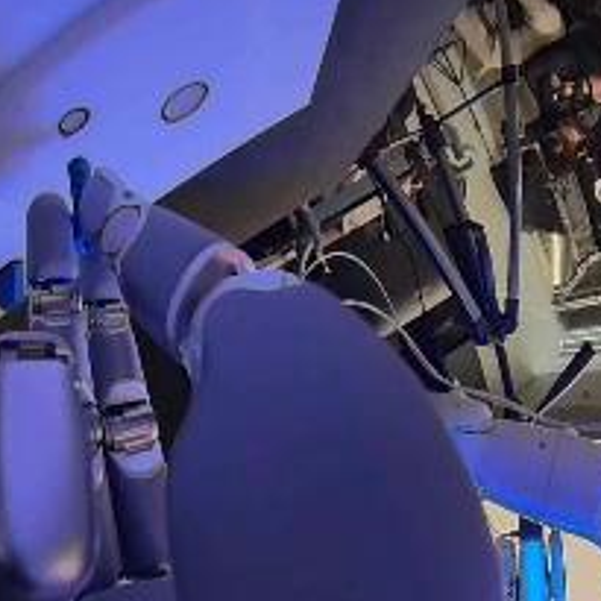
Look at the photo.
i need the depth for pixel (488, 441)
[a] 47 centimeters
[b] 26 centimeters
[c] 85 centimeters
[d] 15 centimeters
[a] 47 centimeters

Tell me the distance from the viewpoint to pixel (89, 148).
[a] 4 centimeters
[b] 14 centimeters
[c] 7 centimeters
[b] 14 centimeters

Pixel (326, 4) is how far from the camera?
[a] 17 centimeters
[b] 9 centimeters
[a] 17 centimeters

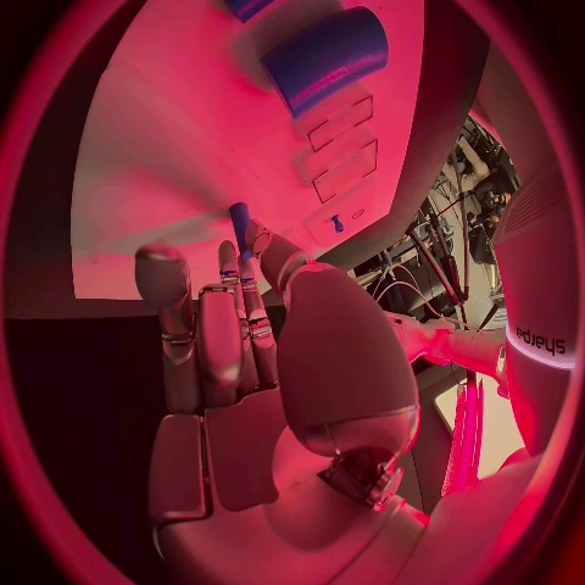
i need the depth for pixel (195, 238)
[a] 15 centimeters
[b] 8 centimeters
[c] 26 centimeters
[a] 15 centimeters

Tell me the distance from the viewpoint to pixel (390, 198).
[a] 25 centimeters
[b] 13 centimeters
[a] 25 centimeters

Pixel (271, 129) is how far from the camera?
[a] 2 centimeters
[b] 9 centimeters
[c] 19 centimeters
[d] 5 centimeters
[b] 9 centimeters

